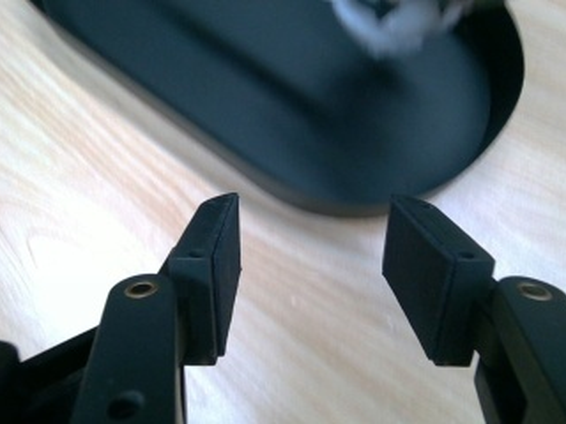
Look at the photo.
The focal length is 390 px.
Seen from the camera, the spot at pixel 200,295 lies at a depth of 0.08 m.
The distance from the spot at pixel 413,338 to the spot at pixel 455,108 is 0.12 m.
The scene depth at the spot at pixel 439,327 is 0.08 m.
